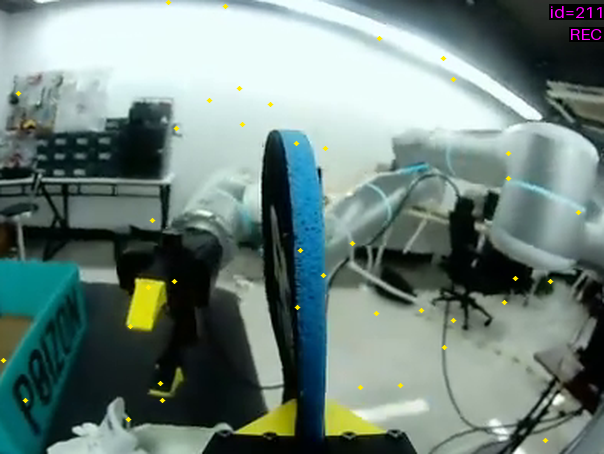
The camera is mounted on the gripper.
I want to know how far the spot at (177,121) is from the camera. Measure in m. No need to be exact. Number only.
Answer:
2.7
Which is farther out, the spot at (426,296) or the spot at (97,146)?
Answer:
spot at (426,296)
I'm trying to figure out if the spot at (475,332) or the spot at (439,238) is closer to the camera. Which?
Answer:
spot at (475,332)
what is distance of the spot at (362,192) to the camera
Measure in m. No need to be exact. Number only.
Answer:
0.6
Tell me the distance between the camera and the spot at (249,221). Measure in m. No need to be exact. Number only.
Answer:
0.5
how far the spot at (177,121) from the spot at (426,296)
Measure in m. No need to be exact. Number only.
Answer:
2.9
